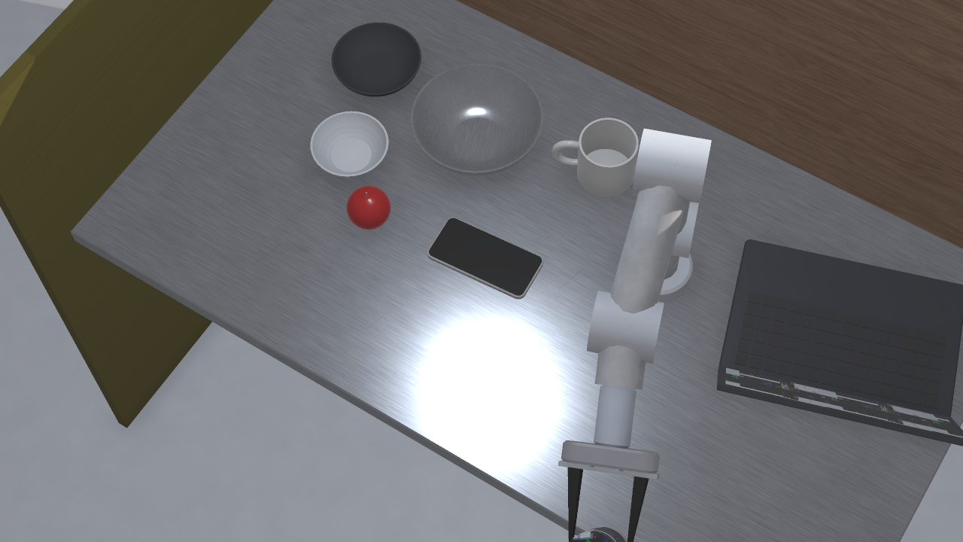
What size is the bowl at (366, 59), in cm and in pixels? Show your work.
Actual size ≈ 13.1 cm
Endpoints: (331, 59), (420, 59)
Size in pixels = 420 − 331 = 89 px
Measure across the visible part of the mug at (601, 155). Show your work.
Actual size ≈ 10.2 cm
Endpoints: (578, 179), (631, 127)
Size in pixels = √((631 − 578)² + (179 − 127)²) = 74 px
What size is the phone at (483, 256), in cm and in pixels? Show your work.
Actual size ≈ 14.9 cm
Endpoints: (437, 235), (533, 280)
Size in pixels = √((533 − 437)² + (280 − 235)²) = 106 px
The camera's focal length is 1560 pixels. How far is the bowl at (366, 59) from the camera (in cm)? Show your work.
Depth = focal length × actual size / size in pixels = 1560 × 13.1 / 89 = 229.6 cm
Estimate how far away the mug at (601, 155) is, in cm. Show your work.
Depth = focal length × actual size / size in pixels = 1560 × 10.2 / 74 = 215.0 cm
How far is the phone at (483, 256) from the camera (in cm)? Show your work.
Depth = focal length × actual size / size in pixels = 1560 × 14.9 / 106 = 219.3 cm
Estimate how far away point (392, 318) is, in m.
2.094
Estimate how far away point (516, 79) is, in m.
2.219
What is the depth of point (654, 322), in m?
1.782
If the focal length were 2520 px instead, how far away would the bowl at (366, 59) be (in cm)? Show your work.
Depth = focal length × actual size / size in pixels = 2520 × 13.1 / 89 = 370.9 cm
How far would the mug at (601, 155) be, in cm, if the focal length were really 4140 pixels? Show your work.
Depth = focal length × actual size / size in pixels = 4140 × 10.2 / 74 = 570.6 cm
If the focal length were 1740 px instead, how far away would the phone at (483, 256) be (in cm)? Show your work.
Depth = focal length × actual size / size in pixels = 1740 × 14.9 / 106 = 244.6 cm
